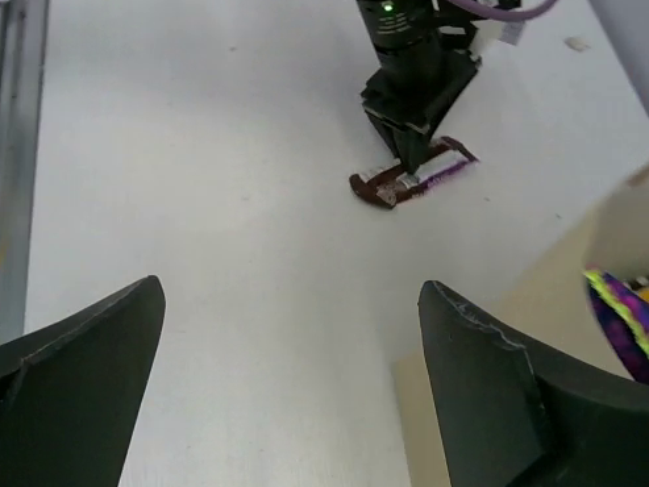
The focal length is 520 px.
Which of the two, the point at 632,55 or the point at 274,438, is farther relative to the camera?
the point at 632,55

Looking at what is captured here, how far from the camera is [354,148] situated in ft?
1.832

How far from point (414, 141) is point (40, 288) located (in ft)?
1.216

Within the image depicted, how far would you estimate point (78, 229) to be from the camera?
0.480 metres

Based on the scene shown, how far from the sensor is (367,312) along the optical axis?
483mm

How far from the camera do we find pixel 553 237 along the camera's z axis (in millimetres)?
543

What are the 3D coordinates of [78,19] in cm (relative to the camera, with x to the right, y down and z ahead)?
(-28.8, -26.2, 58.7)

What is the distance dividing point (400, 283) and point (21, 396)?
440 millimetres

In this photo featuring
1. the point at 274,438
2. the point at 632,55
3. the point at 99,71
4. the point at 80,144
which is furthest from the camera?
the point at 632,55

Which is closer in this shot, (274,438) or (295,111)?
(274,438)

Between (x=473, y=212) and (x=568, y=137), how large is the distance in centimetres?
16.7

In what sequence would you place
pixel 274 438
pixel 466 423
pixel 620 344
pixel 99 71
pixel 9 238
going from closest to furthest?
pixel 466 423 → pixel 620 344 → pixel 274 438 → pixel 9 238 → pixel 99 71

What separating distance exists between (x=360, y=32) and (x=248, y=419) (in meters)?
0.466

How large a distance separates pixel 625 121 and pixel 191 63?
521mm

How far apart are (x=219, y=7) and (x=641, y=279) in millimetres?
538

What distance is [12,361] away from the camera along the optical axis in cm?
8.4

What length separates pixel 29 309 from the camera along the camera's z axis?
0.444 m

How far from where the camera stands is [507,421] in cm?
8.6

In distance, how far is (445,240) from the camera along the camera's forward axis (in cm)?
52.5

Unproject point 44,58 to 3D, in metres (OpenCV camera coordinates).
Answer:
(-0.312, -0.206, 0.558)

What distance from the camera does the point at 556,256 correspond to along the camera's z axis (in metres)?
0.244

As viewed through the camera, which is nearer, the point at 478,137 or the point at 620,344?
the point at 620,344

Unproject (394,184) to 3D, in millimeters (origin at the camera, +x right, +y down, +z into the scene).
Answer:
(72, -61, 534)
